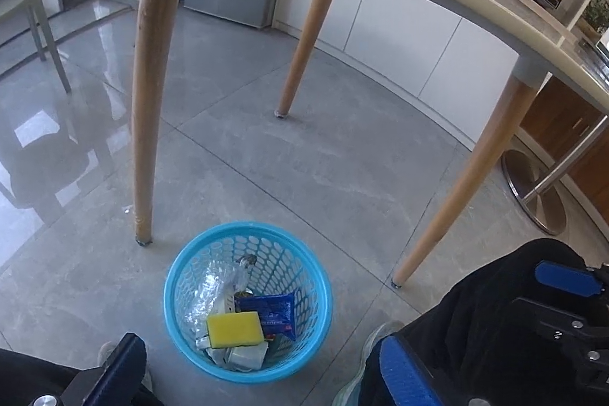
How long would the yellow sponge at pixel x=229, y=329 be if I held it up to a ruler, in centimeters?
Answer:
Around 8.7 cm
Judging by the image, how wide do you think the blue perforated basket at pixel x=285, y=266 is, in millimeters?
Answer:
Around 260 mm
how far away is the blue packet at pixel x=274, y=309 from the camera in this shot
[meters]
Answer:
Around 0.582 m
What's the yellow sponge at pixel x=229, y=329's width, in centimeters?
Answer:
Around 5.5 cm
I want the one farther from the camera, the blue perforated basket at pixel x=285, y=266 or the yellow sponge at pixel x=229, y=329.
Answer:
The blue perforated basket
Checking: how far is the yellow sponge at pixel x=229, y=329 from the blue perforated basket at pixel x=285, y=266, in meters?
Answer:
Around 0.162 m
